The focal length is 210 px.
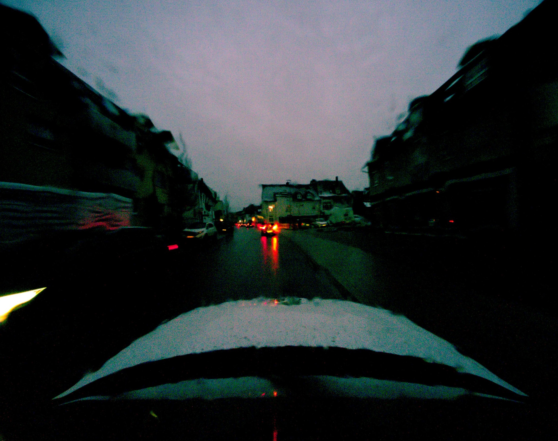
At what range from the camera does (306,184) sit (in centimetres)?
6174

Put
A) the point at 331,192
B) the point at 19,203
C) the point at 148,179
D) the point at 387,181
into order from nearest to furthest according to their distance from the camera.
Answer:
the point at 19,203 < the point at 148,179 < the point at 387,181 < the point at 331,192

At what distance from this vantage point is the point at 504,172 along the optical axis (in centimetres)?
920

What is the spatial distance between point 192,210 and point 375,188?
2391 cm

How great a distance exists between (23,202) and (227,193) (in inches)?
1390

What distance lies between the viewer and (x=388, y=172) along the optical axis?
19015mm

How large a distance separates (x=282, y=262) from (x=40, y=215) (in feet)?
21.8

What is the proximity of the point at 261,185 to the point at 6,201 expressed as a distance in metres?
56.6

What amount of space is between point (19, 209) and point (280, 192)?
54.7 meters

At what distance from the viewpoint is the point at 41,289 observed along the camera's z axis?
2.50 m

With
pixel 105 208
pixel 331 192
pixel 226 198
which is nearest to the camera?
pixel 105 208

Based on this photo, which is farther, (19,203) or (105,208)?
(105,208)

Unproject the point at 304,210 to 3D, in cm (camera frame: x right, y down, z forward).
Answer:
(578, -228, 5704)

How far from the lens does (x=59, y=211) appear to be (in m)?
5.30

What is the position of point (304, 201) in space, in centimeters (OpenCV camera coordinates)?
(578, -479, 5701)

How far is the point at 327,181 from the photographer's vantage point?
6555cm

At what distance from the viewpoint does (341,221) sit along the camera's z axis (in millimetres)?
32782

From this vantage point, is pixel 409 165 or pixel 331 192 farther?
pixel 331 192

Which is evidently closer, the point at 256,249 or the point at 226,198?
the point at 256,249

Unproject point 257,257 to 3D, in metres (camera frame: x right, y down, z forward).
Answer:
(-1.08, 1.61, 9.00)

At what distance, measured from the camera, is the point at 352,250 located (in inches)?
377

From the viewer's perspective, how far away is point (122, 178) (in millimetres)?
13204

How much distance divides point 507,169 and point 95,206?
1576 cm
